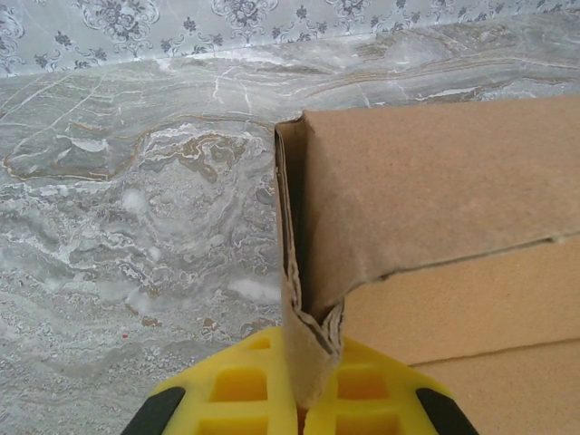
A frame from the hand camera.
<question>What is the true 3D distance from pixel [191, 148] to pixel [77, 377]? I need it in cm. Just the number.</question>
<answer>17</answer>
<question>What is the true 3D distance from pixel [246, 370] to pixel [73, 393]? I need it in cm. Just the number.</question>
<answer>17</answer>
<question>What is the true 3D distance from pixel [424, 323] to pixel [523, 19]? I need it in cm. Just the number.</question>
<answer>43</answer>
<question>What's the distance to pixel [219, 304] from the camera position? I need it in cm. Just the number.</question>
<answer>22</answer>
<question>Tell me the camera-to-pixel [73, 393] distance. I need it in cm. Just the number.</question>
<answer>19</answer>
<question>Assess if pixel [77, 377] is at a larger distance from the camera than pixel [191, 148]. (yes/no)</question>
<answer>no</answer>
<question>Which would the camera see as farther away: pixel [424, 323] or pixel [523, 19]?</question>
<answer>pixel [523, 19]</answer>
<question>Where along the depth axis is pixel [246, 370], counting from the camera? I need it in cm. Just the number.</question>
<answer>7</answer>
